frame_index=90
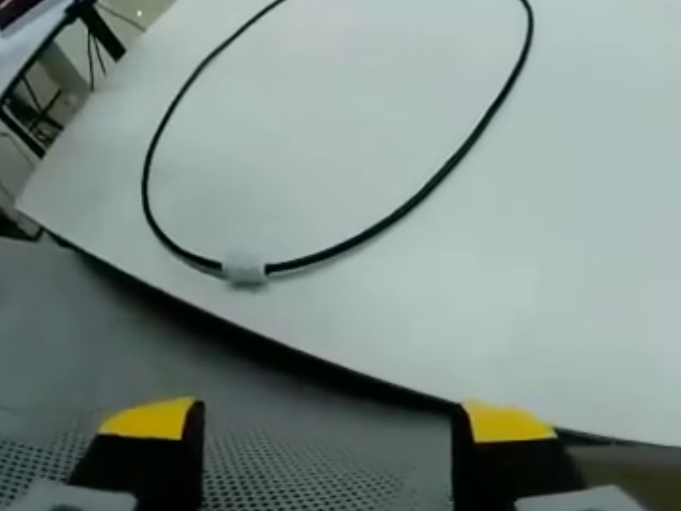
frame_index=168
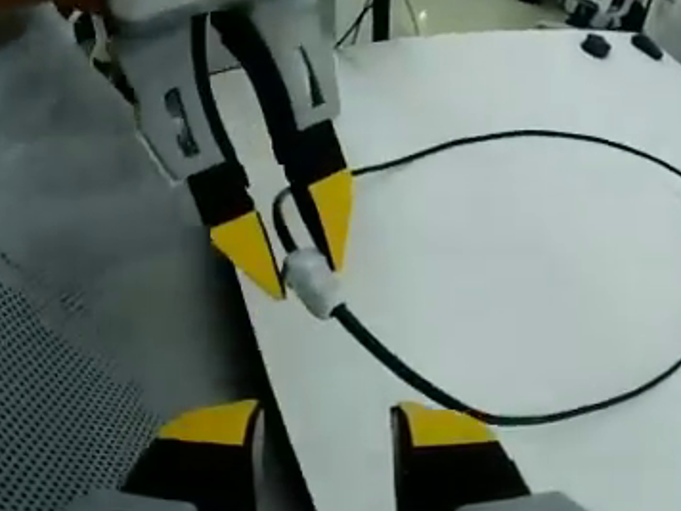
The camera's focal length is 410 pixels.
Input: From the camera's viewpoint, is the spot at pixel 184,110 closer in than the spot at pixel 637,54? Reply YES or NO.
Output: YES
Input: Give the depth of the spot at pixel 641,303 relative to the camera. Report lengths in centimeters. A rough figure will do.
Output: 32 cm
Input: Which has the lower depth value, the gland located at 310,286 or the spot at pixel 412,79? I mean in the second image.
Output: the gland located at 310,286
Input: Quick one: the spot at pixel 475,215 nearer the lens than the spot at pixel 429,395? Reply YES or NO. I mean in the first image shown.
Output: NO
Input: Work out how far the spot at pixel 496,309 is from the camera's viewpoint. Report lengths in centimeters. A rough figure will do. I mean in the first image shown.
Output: 23 cm
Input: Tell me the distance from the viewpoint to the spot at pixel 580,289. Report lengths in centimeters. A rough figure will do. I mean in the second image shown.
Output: 33 cm
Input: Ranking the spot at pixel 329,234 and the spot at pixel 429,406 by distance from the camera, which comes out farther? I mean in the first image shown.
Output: the spot at pixel 329,234
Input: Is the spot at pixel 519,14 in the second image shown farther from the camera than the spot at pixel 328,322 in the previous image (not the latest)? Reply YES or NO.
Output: YES
